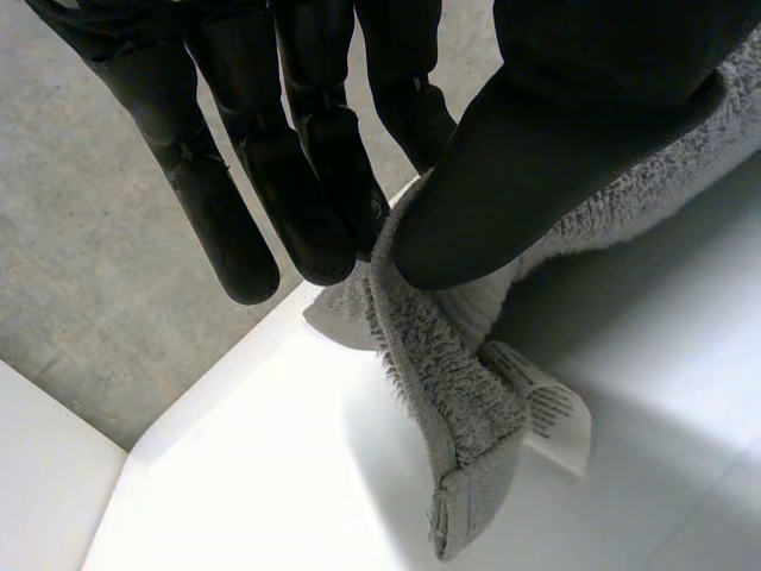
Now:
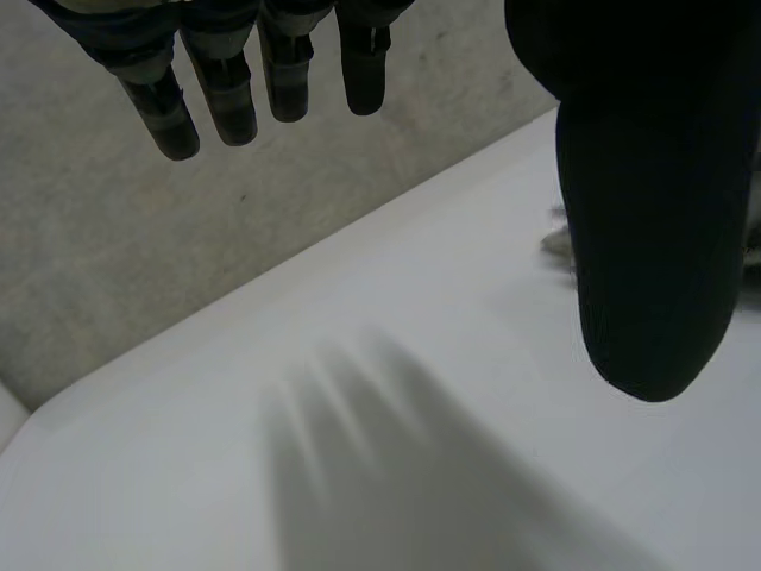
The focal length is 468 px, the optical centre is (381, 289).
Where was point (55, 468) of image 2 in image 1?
[165, 495]
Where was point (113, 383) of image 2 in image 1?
[197, 407]
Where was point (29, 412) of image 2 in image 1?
[126, 451]
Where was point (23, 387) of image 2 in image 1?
[116, 428]
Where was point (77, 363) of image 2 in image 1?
[159, 396]
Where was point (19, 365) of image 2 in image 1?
[108, 409]
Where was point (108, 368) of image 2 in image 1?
[189, 394]
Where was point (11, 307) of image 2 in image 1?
[88, 355]
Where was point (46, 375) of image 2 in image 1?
[134, 413]
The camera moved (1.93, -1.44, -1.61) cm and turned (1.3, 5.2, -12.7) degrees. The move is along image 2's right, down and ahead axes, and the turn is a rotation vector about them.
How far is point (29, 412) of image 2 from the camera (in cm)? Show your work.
In image 1: (126, 451)
Lens distortion: small
With the camera's turn undone = (126, 451) rotated by (-1.3, -5.2, 12.7) degrees = (33, 404)
Disparity in y = 404 - 412 = -8 px, too small to triangulate
Estimated depth ≈ 55.7 cm
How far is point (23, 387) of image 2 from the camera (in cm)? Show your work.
In image 1: (116, 428)
Lens distortion: small
With the camera's turn undone = (116, 428) rotated by (-1.3, -5.2, 12.7) degrees = (28, 378)
Disparity in y = 378 - 387 = -9 px, too small to triangulate
Estimated depth ≈ 56.2 cm
